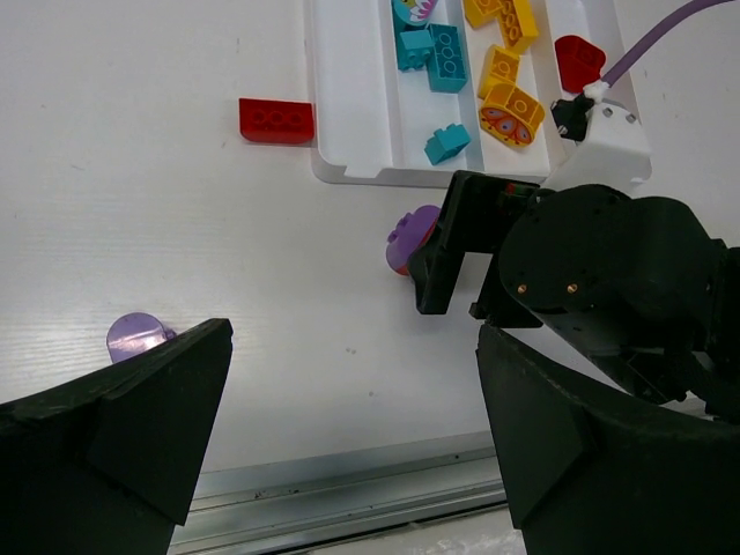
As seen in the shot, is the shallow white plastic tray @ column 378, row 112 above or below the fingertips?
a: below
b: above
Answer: b
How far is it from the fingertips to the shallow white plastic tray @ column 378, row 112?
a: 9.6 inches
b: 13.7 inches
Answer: b
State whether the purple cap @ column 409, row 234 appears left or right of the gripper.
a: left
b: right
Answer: b
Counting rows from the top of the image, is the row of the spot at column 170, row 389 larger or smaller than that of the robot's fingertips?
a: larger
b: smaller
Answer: a
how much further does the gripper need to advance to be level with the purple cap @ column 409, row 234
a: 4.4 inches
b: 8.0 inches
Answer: b
